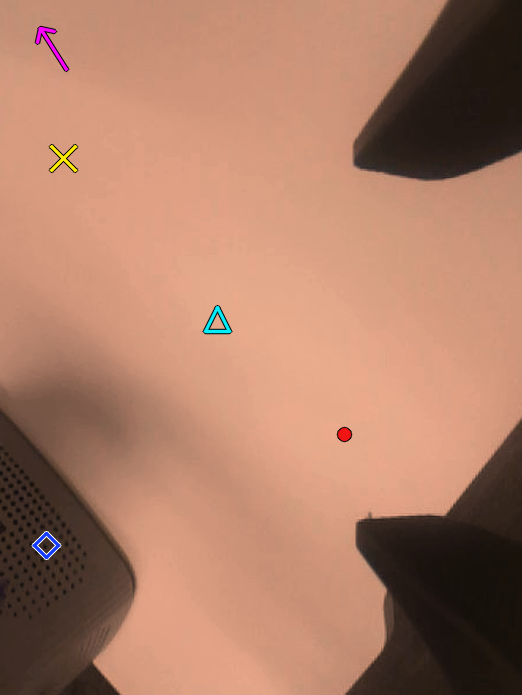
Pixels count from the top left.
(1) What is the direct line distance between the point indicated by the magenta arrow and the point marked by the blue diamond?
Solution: 19.8 in
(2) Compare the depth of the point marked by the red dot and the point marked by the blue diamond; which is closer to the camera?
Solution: The point marked by the red dot
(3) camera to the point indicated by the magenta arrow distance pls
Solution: 20.0 in
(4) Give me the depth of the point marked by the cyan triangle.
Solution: 18.9 in
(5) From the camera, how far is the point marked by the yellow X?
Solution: 21.0 in
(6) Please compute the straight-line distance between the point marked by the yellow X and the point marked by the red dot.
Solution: 14.0 in
